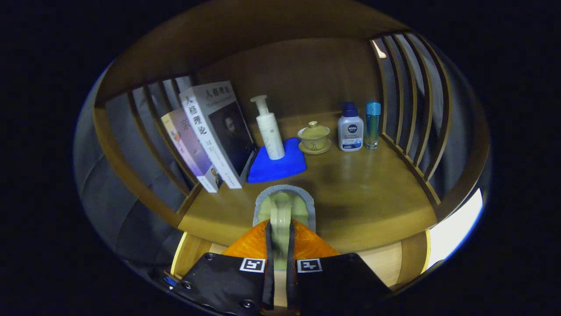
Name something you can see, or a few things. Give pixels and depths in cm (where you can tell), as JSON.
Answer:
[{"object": "white lotion bottle", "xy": [350, 127], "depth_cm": 29.1}, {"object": "lidded tea bowl", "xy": [314, 137], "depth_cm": 31.9}, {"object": "pale green cup", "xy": [282, 210]}, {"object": "slim blue bottle", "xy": [372, 125], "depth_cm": 28.0}, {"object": "wooden bench", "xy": [368, 197], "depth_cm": 21.6}, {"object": "blue cloth", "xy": [276, 169], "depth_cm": 31.7}]

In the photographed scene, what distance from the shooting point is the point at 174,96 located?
0.250m

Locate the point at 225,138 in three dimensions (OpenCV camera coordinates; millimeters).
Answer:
(-122, -61, 274)

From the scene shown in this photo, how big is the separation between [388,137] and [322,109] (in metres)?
0.211

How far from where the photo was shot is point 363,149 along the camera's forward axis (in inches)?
13.10

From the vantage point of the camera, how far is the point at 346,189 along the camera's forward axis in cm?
24.8

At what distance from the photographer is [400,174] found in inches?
8.98

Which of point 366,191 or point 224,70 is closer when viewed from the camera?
point 366,191

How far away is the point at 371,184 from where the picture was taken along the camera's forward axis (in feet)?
0.782

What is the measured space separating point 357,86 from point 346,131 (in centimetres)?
16.1

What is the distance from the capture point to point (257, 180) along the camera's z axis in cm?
31.8

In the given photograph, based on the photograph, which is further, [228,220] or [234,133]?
[234,133]

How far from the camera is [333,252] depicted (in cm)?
7.5

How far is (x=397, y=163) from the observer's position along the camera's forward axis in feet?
0.841

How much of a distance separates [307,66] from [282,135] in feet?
0.799

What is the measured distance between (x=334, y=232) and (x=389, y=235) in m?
0.091

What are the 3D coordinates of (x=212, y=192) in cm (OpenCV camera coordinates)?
(-17.9, 8.0, 32.1)

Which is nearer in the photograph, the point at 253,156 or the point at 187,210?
the point at 187,210
